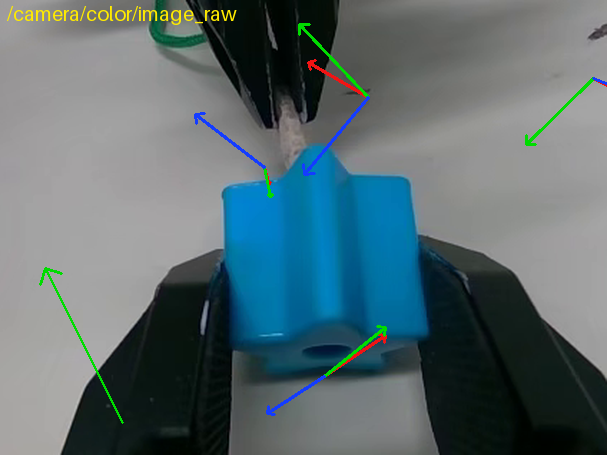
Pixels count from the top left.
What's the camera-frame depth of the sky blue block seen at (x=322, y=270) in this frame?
Around 3.0 inches.
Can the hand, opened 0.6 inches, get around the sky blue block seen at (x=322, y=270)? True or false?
False
